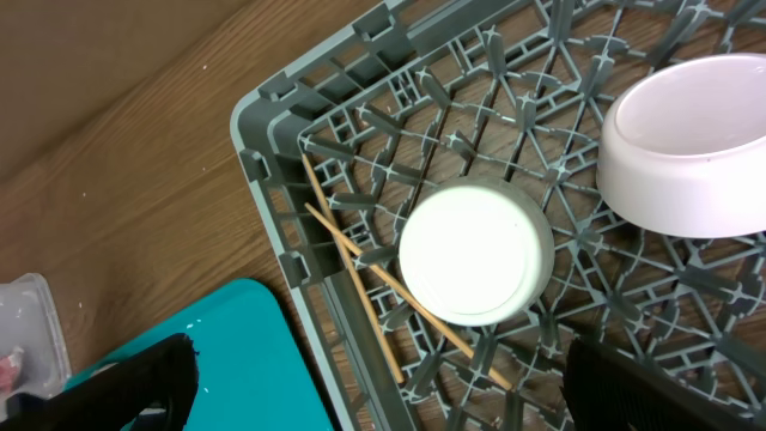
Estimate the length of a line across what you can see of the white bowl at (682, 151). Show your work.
Actual span ≈ 10.1 cm
Opposite edges: (681, 64), (681, 236)
Span in the image = 236 − 64 = 172 px
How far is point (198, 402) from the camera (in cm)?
47.6
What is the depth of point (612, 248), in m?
0.31
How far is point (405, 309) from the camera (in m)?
0.35
